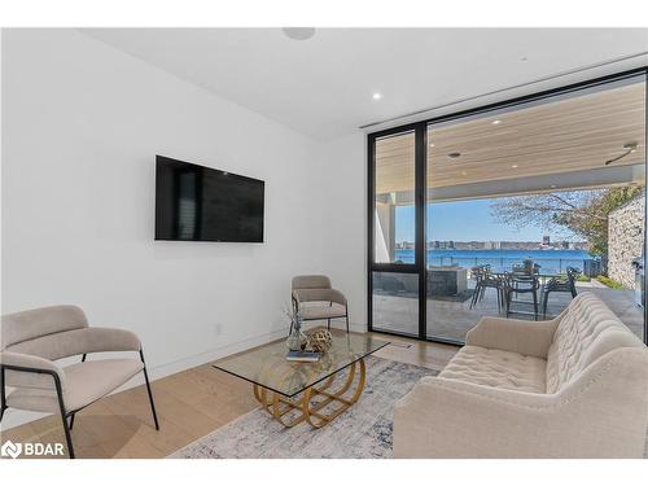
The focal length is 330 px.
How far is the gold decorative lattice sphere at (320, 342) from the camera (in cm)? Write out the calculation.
Edges: (320, 328), (320, 352)
Real size ~ 17.6 cm
Apparent size = 352 - 328 = 24 px
Depth = focal length * real size / apparent size = 330 * 17.6 / 24 = 242.0 cm
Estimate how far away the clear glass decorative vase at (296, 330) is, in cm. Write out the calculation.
Edges: (292, 306), (290, 350)
Real size ~ 32.0 cm
Apparent size = sqrt((292 - 290)**2 + (350 - 306)**2) = 44 px
Depth = focal length * real size / apparent size = 330 * 32.0 / 44 = 240.0 cm
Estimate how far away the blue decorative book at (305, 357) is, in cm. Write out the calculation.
Edges: (286, 355), (320, 357)
Real size ~ 24.2 cm
Apparent size = sqrt((320 - 286)**2 + (357 - 355)**2) = 34 px
Depth = focal length * real size / apparent size = 330 * 24.2 / 34 = 234.9 cm
